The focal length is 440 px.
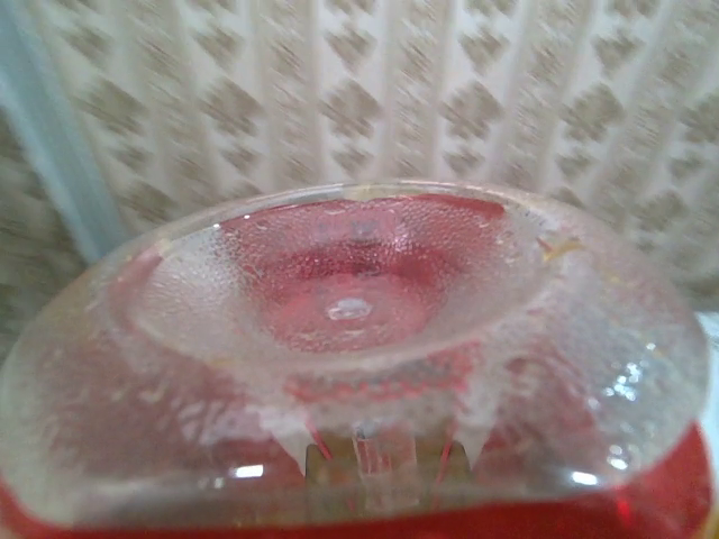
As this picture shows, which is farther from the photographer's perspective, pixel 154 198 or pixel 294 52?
pixel 154 198

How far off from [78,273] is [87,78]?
260 millimetres

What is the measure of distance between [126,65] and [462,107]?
1.257ft

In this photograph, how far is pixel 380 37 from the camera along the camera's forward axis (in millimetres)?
460

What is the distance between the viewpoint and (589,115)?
0.51 metres

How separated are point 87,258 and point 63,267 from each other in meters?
0.05

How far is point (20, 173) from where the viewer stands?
49.7 centimetres

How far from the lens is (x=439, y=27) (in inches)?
17.80

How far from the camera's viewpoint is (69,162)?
21.36 inches

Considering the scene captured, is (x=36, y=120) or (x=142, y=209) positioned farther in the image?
(x=142, y=209)

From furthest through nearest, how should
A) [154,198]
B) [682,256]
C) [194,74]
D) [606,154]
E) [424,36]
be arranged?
1. [682,256]
2. [154,198]
3. [606,154]
4. [194,74]
5. [424,36]

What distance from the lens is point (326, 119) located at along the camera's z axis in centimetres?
52.2

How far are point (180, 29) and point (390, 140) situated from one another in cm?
25.9

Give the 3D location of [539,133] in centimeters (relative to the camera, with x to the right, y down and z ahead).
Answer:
(21.3, -16.6, 52.6)

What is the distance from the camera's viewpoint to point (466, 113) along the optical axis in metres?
0.51

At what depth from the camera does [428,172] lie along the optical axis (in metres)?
0.57

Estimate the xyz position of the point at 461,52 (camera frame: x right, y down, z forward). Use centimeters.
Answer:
(10.5, -23.5, 46.8)

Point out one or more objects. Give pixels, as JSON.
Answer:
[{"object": "red bottle", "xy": [361, 337]}]
